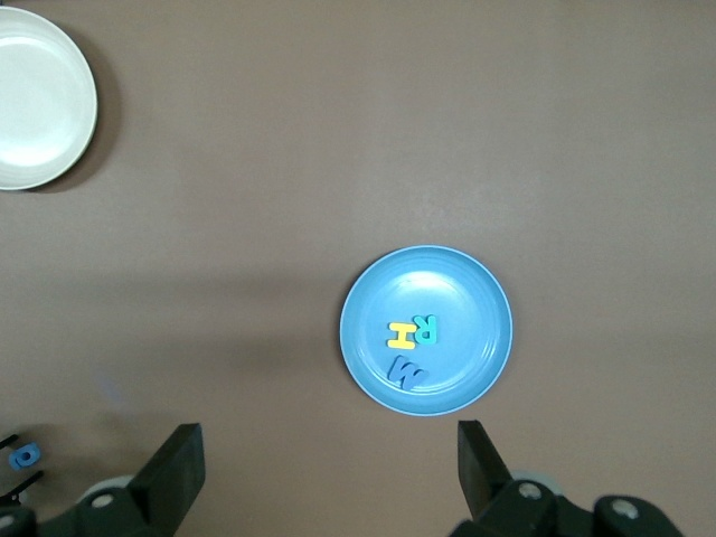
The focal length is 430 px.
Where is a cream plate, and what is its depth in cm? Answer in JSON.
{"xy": [48, 94], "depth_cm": 49.4}
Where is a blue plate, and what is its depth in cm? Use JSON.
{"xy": [426, 318], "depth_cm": 51.0}
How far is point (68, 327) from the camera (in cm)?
51.5
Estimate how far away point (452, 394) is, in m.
0.510
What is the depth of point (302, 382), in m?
0.521
